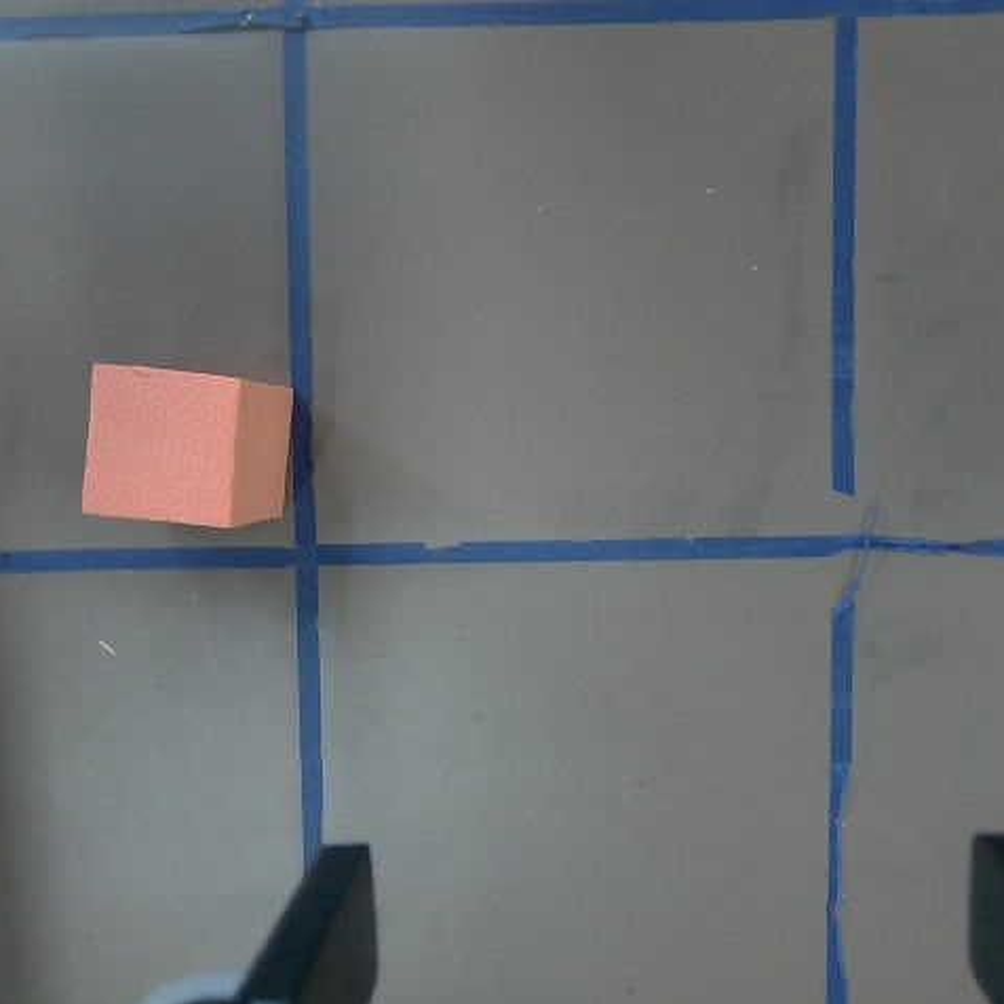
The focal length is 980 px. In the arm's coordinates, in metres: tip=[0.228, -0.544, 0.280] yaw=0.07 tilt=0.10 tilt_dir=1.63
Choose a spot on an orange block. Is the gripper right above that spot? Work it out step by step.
Orange block: at (188, 448)
Spot straight below the gripper: (625, 632)
Offset right in the picture ≈ -0.167 m
Offset up in the picture ≈ 0.083 m
Picture right, in the arm's axes = (cos(yaw), sin(yaw)) = (cos(0.07), sin(0.07)) = (0.998, 0.070)
Picture up, in the arm's axes = (-sin(yaw), cos(yaw)) = (-0.070, 0.998)
Move = offset right × picture right + offset up × picture up = -0.167 × (0.998, 0.070) + 0.083 × (-0.070, 0.998) = (-0.172, 0.071) m
Target = tip + move = (0.228, -0.544) + (-0.172, 0.071) = (0.056, -0.473) m
Length of the move = √((-0.172)² + 0.071²) = 0.186 m
Lined up (within 0.02 m)? 0.186 ≥ 0.02, so no
